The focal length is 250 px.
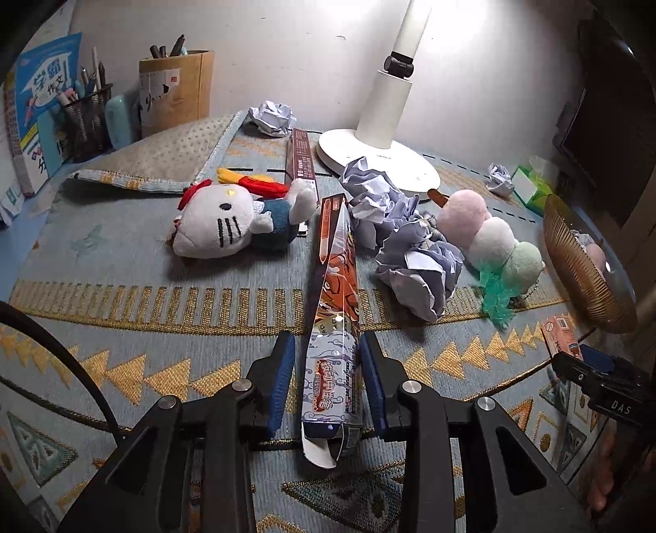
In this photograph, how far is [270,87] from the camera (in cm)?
26.8

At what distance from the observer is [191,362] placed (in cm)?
10.9

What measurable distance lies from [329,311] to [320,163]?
194 millimetres

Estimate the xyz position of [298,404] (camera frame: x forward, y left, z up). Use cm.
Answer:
(11.0, 1.3, -6.3)

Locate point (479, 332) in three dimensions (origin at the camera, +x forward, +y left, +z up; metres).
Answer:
(0.160, -0.116, -0.044)

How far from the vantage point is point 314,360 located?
108 millimetres

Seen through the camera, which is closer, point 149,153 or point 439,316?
point 439,316

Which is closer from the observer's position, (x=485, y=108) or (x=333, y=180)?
(x=333, y=180)

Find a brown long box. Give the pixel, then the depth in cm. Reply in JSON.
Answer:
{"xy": [301, 156], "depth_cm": 22.4}

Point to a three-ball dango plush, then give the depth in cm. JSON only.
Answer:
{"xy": [491, 234], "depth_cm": 17.7}

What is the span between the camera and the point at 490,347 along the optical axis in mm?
153

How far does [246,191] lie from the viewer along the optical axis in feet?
0.490

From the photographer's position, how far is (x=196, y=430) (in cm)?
6.2

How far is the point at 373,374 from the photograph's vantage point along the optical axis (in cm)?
8.8

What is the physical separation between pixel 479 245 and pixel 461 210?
0.033 meters

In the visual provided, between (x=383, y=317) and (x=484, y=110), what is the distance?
0.432 m

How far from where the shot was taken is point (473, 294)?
184 millimetres

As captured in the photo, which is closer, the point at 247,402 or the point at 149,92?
the point at 247,402

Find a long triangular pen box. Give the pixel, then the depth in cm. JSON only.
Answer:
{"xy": [334, 311], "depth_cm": 12.3}

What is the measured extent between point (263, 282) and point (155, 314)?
69mm

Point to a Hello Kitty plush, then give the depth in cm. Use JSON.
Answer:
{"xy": [222, 224], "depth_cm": 12.8}
